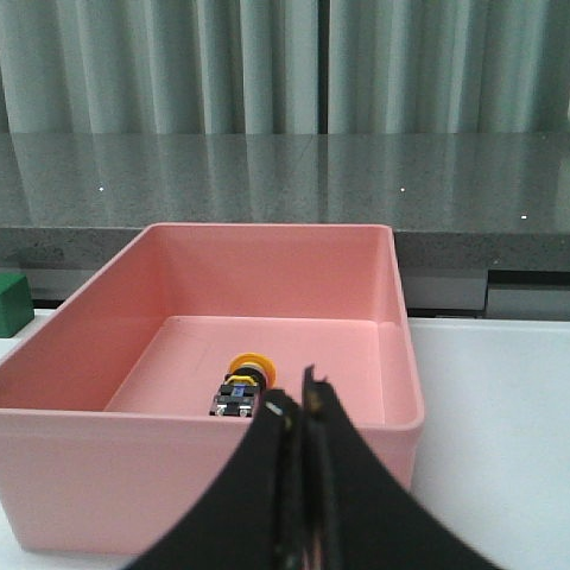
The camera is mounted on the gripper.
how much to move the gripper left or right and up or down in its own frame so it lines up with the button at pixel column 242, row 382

Left: 3.8 cm, down: 15.3 cm

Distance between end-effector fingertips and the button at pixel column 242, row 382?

Roughly 31.1 cm

